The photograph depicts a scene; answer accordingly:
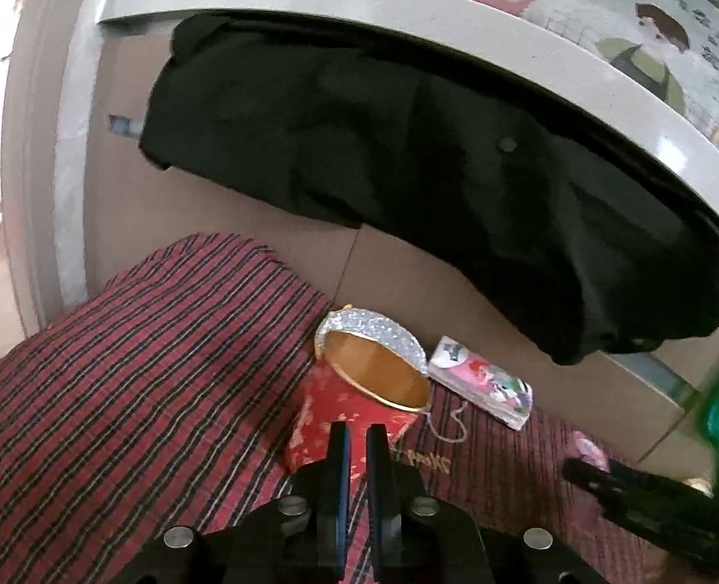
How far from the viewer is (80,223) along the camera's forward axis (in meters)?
0.514

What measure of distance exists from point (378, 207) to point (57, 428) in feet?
1.039

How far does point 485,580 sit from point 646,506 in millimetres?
185

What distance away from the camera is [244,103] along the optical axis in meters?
0.311

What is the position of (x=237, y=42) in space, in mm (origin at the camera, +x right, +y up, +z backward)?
(-122, 262, -300)

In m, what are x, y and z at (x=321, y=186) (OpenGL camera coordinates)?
(-0.035, 0.099, -0.332)

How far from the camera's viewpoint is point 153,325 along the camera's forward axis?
0.270 m

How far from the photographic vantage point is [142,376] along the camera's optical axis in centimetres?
22.8

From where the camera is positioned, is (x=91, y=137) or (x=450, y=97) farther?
(x=91, y=137)

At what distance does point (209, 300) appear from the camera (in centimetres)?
31.3

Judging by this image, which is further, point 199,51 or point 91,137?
point 91,137

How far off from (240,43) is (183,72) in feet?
0.227

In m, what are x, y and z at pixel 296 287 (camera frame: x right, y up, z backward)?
(-0.065, 0.005, -0.379)

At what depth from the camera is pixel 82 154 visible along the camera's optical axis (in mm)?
452

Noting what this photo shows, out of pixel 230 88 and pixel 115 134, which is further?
pixel 115 134

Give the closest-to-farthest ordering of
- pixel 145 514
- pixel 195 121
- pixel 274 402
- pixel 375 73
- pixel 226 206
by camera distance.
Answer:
pixel 145 514
pixel 274 402
pixel 375 73
pixel 195 121
pixel 226 206

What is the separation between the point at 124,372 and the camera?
0.736 feet

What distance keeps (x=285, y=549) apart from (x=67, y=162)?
0.651 metres

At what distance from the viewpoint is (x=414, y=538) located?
0.202 ft

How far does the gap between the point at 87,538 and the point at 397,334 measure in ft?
1.017

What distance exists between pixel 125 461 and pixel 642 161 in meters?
0.445

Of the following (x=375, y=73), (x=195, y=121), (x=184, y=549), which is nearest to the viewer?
(x=184, y=549)

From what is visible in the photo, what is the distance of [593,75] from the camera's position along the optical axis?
8.30 inches
